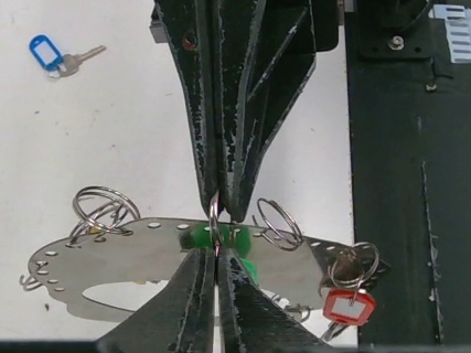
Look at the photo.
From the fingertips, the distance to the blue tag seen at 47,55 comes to 406 millimeters.
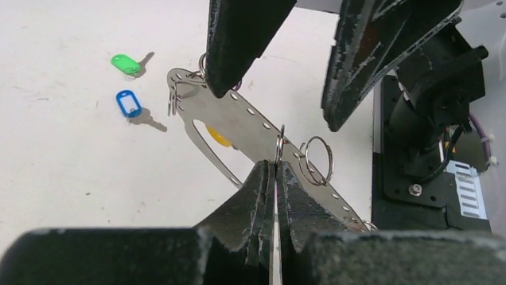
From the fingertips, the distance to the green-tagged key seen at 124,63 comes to 409 millimeters.
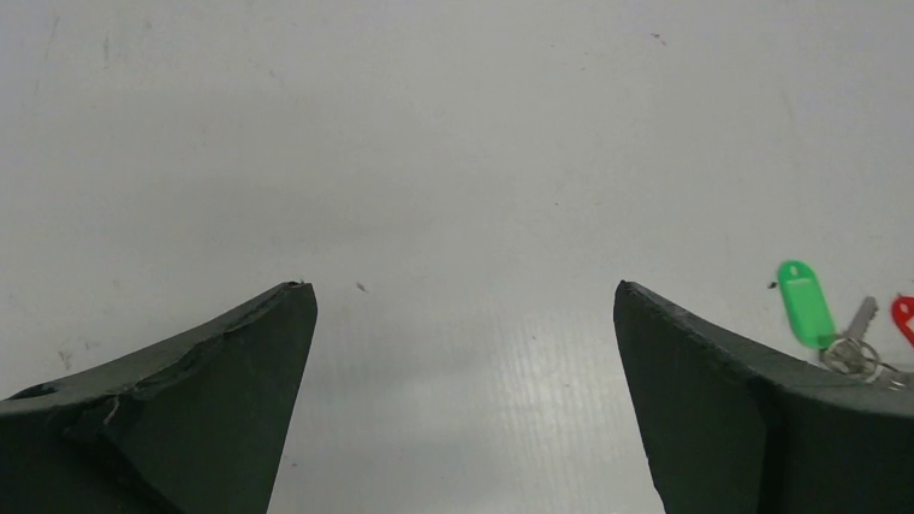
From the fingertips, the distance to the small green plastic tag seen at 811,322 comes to 237 millimeters.
